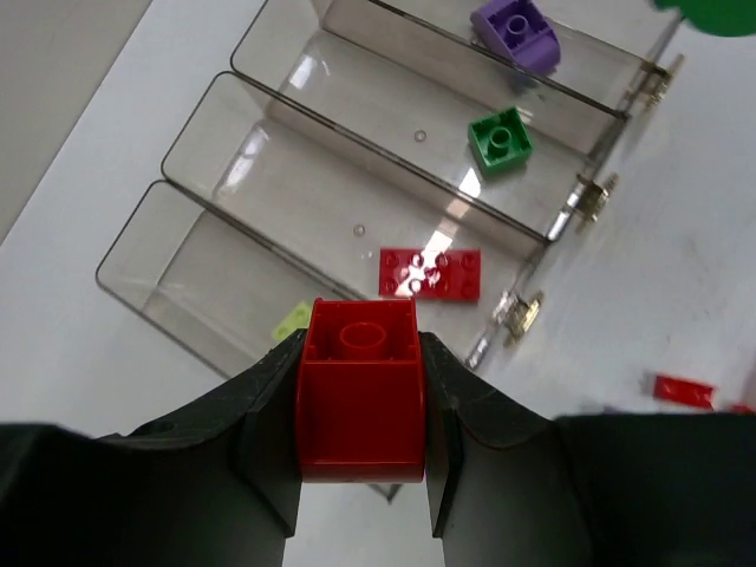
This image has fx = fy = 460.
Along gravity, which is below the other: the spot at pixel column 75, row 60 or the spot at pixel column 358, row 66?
The spot at pixel column 358, row 66

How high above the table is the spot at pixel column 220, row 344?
0.0 centimeters

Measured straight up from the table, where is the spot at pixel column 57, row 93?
2.7 centimeters

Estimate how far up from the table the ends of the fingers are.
16.3 centimeters

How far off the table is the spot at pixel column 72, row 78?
2.3 centimeters

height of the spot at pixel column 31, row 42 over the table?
5.9 centimeters

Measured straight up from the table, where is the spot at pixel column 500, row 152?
1.8 centimeters

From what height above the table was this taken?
31.1 centimeters

